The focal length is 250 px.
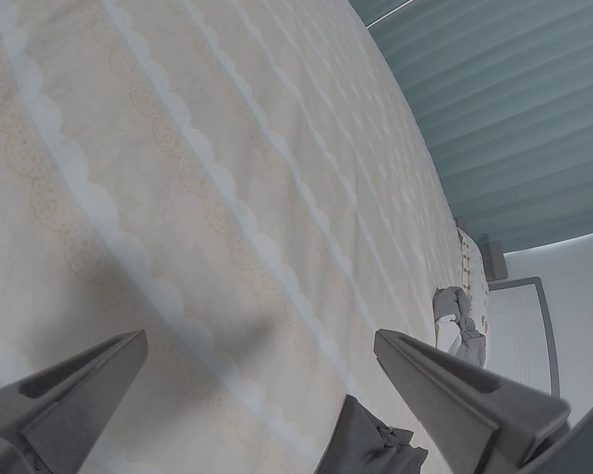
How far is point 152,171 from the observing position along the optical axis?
11.9 centimetres

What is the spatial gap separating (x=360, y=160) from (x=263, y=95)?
0.610 feet

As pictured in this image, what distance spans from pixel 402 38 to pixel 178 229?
1571mm

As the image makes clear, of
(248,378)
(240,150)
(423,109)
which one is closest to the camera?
(248,378)

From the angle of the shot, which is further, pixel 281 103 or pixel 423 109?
pixel 423 109

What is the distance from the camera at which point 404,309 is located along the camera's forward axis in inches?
14.84

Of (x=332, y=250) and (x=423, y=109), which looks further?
(x=423, y=109)

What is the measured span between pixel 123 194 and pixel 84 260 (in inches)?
1.51

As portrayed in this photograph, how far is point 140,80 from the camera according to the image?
11.7 cm

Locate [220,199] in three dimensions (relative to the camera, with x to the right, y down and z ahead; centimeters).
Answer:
(-4.9, -2.4, 15.3)

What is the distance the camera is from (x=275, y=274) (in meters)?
0.179

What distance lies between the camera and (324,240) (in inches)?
9.23

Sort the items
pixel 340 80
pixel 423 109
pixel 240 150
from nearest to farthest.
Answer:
pixel 240 150, pixel 340 80, pixel 423 109

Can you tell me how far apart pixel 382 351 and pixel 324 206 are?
0.171 m

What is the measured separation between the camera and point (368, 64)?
0.590 metres

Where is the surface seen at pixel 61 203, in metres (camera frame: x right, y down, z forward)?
(-0.105, -0.013, 0.081)

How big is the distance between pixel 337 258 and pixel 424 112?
4.764 feet

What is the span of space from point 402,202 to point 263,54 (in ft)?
1.192

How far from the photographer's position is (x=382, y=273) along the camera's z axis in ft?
1.082

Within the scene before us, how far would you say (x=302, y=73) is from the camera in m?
0.273

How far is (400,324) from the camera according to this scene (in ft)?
1.156

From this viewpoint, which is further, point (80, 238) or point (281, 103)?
point (281, 103)

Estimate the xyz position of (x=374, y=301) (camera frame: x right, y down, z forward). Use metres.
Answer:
(0.096, 0.079, 0.299)
